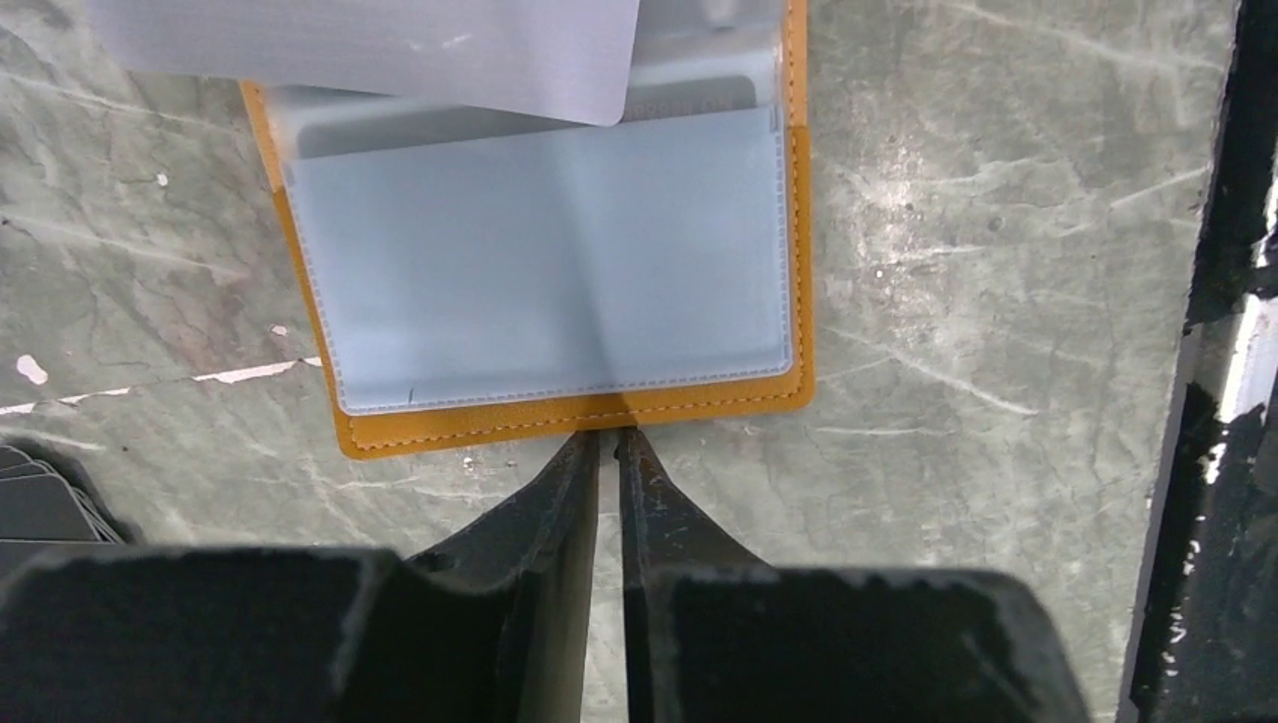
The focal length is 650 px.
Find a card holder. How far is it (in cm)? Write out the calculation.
Pixel: (552, 271)
Edges: (300, 279), (808, 203)
Apparent size = sqrt((808 - 300)**2 + (279 - 203)**2) = 514 px
Physical size ~ 9.9 cm
Depth = focal length * physical size / apparent size = 650 * 9.9 / 514 = 12.5 cm
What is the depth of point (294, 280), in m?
0.14
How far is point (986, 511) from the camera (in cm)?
15.8
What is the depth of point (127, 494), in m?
0.16
